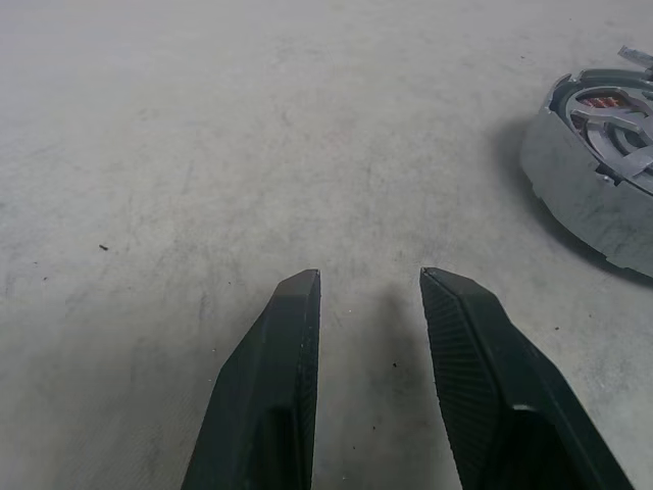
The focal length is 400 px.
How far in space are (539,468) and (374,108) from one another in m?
0.127

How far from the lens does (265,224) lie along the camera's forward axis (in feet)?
0.364

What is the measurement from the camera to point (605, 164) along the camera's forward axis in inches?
3.71

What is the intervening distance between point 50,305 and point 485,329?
9.3 cm

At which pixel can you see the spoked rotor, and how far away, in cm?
(615, 114), 12.1 cm

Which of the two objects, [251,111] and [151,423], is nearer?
[151,423]

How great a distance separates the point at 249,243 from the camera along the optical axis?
0.349 ft

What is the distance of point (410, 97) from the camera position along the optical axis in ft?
0.513

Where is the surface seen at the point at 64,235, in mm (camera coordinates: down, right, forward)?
(-4, -69, 103)

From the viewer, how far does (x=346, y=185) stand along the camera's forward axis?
12.2 cm

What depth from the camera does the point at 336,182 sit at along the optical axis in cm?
12.3

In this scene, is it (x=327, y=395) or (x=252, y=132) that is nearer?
(x=327, y=395)

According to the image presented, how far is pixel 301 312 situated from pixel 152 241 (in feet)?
0.175

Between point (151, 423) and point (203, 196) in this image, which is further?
point (203, 196)

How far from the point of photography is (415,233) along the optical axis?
11.2 cm

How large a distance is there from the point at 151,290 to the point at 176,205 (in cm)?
2.9

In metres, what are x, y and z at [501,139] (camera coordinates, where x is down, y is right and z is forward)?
(-0.040, 0.062, 0.144)

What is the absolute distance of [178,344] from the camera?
0.281ft
